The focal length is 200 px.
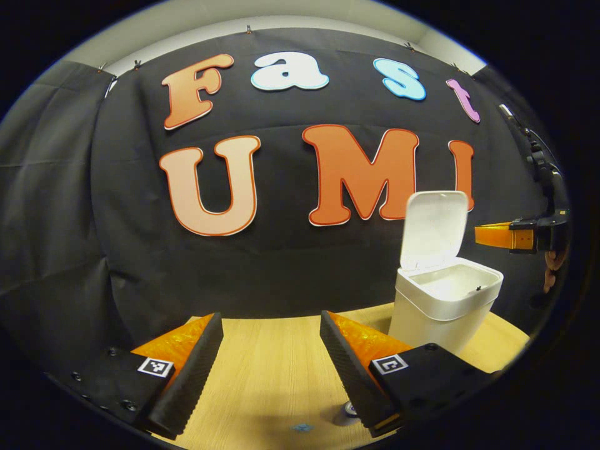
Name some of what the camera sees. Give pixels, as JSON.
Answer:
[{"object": "white desktop bin", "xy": [442, 309]}]

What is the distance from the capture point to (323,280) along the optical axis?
613mm

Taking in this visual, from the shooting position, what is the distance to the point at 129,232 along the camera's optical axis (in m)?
0.467

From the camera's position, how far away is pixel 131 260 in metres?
0.470

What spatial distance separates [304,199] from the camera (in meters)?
0.547

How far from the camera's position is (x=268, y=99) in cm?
47.4

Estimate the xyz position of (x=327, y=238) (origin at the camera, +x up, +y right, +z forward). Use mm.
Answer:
(-44, 80, 581)

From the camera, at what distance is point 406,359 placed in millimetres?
61

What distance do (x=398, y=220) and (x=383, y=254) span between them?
130 millimetres

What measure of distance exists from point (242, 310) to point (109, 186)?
26.23 inches

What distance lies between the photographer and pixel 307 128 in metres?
0.500

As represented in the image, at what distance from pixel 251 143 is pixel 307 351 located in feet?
2.235

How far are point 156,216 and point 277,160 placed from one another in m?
0.421

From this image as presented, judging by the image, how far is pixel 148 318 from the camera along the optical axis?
0.486 m

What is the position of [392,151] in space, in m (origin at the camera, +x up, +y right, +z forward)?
(0.256, 0.294, 0.541)
